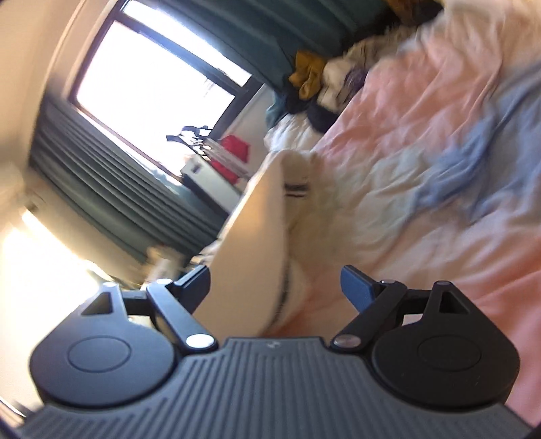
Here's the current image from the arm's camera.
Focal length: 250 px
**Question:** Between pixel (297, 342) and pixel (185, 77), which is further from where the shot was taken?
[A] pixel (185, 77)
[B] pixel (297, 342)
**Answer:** [A] pixel (185, 77)

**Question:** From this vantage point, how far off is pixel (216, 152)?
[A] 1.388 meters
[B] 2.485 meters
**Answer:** [A] 1.388 meters

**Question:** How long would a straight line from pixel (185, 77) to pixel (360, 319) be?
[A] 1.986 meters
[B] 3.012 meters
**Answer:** [A] 1.986 meters

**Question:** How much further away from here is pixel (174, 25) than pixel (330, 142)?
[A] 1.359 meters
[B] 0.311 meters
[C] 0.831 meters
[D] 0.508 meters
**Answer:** [C] 0.831 meters

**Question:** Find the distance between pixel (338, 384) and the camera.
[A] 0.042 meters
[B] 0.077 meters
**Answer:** [A] 0.042 meters

